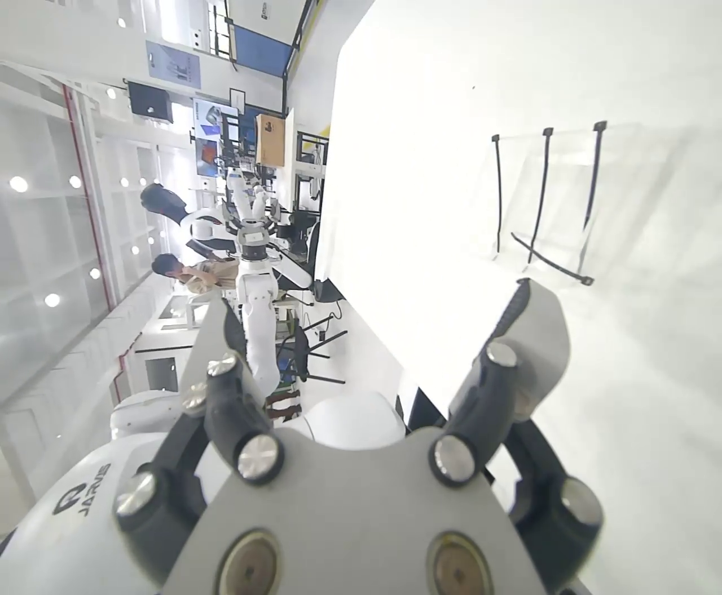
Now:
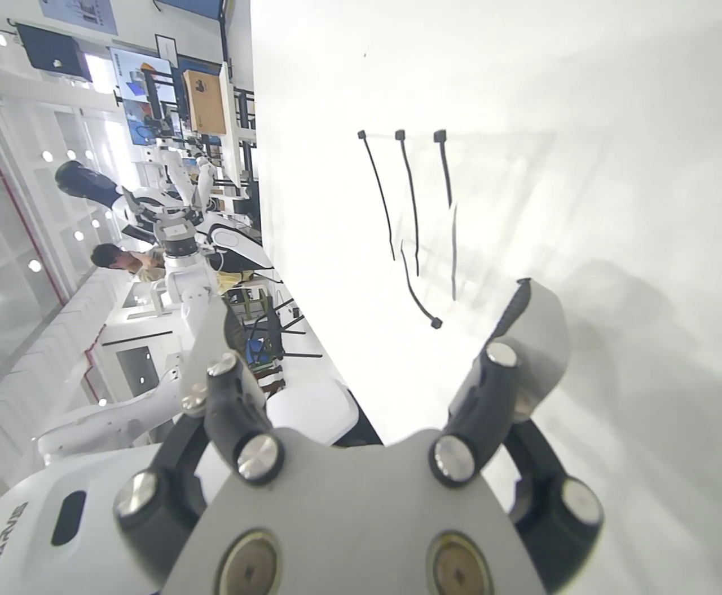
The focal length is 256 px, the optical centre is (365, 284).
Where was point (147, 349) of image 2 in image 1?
[173, 360]
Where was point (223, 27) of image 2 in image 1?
[285, 83]
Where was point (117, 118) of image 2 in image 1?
[185, 153]
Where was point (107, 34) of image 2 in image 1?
[192, 88]
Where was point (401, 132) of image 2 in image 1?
[550, 129]
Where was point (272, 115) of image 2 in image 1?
[352, 145]
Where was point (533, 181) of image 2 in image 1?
[672, 169]
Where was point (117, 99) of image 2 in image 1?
[191, 138]
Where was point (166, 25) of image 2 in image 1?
[240, 81]
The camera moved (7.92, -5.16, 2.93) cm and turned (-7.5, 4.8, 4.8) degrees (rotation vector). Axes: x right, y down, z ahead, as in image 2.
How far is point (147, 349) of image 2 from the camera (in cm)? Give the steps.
Match in image 1: (173, 360)
Lens distortion: small
Corrected for the turn = (173, 360) rotated by (7.5, -4.8, -4.8) degrees = (151, 346)
Shift in x = 151 - 147 = 4 px, too small to triangulate
Depth by eye: about 490.8 cm
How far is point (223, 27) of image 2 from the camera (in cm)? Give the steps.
Match in image 1: (285, 83)
Lens distortion: small
Corrected for the turn = (285, 83) rotated by (7.5, -4.8, -4.8) degrees = (228, 23)
Shift in x = 228 - 223 = 5 px, too small to triangulate
Depth by eye: about 374.6 cm
